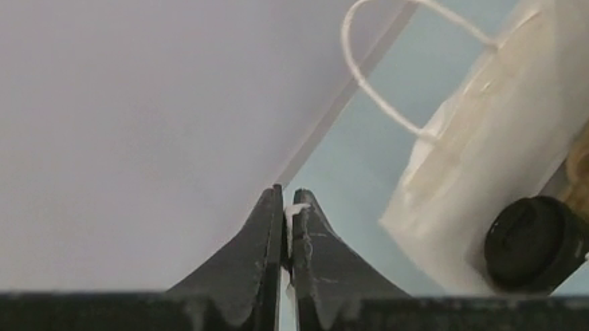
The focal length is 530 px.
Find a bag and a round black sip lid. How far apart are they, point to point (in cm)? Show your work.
Bag: pixel (586, 42), depth ≈ 40.0 cm
Round black sip lid: pixel (538, 241), depth ≈ 41.8 cm
Difference across the image ≈ 16.0 cm
Depth difference = 41.8 - 40.0 = 1.8 cm
Straight-line distance = √(difference across the image² + depth difference²) = √(16.0² + 1.8²) = 16.1 cm
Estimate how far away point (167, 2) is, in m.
0.554
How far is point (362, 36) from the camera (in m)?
0.736
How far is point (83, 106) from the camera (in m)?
0.561
